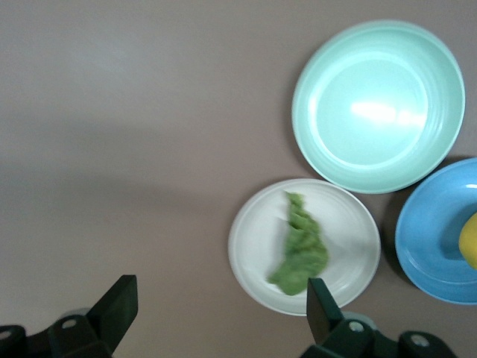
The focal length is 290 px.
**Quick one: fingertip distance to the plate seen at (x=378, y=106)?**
30.7 cm

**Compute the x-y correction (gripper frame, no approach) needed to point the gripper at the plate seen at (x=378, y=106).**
right by 18.1 cm; up by 13.9 cm

